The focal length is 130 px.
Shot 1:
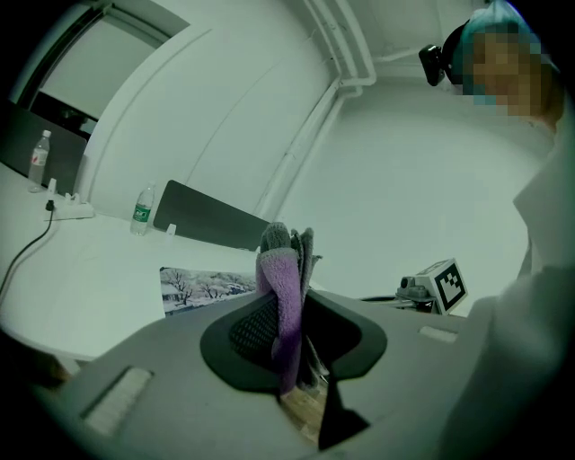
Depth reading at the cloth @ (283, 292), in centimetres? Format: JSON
{"value_cm": 8.8}
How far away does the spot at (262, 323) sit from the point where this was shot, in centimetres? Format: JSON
{"value_cm": 7.1}
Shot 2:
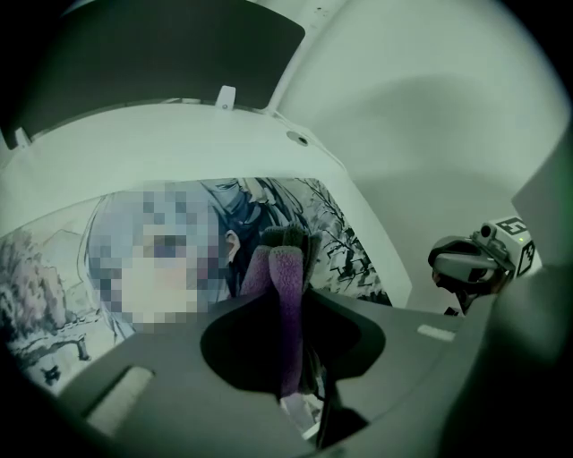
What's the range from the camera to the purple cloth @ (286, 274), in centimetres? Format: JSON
{"value_cm": 9.3}
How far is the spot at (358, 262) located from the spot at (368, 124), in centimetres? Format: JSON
{"value_cm": 45.1}
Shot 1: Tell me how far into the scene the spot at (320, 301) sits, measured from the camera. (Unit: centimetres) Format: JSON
{"value_cm": 7.9}
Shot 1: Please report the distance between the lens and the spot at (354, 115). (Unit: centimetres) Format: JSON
{"value_cm": 118.2}
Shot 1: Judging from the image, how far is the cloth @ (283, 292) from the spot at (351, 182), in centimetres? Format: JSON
{"value_cm": 118.2}
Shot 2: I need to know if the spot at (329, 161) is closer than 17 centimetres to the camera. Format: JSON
{"value": false}
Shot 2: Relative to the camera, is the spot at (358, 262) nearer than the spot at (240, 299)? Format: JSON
{"value": false}
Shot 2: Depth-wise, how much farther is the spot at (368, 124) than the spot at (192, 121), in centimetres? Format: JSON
{"value_cm": 16.4}
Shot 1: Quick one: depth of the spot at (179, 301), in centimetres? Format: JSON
{"value_cm": 27.1}
